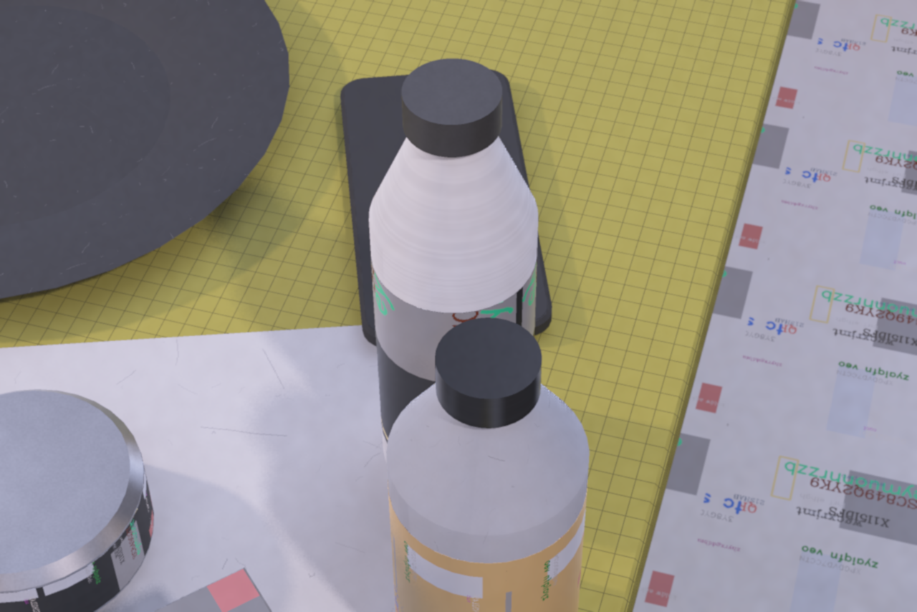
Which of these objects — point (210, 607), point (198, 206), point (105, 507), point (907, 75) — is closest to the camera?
point (210, 607)

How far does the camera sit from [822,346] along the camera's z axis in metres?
1.903

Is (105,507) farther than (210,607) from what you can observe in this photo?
Yes

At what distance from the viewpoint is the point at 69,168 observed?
0.763 m

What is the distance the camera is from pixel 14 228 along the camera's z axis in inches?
29.02

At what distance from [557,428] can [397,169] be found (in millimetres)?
97

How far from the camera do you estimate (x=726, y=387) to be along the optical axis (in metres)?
1.867

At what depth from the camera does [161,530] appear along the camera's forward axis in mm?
642

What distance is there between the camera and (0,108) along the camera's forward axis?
789mm

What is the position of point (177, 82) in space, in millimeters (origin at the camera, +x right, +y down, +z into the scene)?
(-123, -98, 798)

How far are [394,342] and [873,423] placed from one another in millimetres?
1316

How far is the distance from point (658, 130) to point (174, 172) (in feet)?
0.677

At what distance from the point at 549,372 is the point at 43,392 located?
7.38 inches

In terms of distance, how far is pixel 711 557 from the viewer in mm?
1727

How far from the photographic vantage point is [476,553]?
528 millimetres

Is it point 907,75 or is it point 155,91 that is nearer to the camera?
point 155,91

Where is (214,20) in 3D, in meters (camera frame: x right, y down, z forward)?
(-0.109, -0.128, 0.815)

